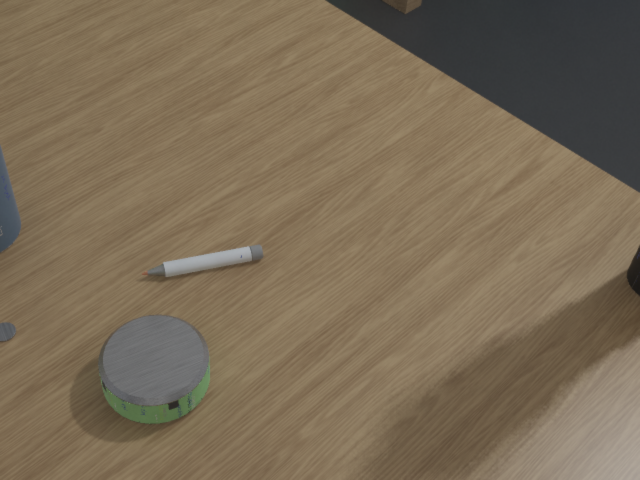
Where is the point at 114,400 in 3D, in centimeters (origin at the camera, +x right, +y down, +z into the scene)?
(-15.6, 12.2, 69.0)

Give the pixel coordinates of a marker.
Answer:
(207, 261)

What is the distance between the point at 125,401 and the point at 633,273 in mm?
454

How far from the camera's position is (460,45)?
2.34 m

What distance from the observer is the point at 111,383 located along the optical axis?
26.98 inches

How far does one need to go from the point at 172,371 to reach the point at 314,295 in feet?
0.52

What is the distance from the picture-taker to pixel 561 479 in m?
0.69

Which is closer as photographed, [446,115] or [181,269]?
[181,269]

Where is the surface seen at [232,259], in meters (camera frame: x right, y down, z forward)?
(-0.078, 0.017, 0.806)

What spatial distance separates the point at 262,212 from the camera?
0.86 meters

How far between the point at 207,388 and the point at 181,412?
0.03 metres

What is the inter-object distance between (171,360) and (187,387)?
0.03 meters

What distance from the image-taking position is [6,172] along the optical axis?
775 millimetres

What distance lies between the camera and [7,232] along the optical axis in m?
0.80

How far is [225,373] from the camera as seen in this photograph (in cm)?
73.8

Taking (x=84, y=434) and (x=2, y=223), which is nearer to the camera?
(x=84, y=434)

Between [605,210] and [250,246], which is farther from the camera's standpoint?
[605,210]

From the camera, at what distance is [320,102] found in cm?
97.4
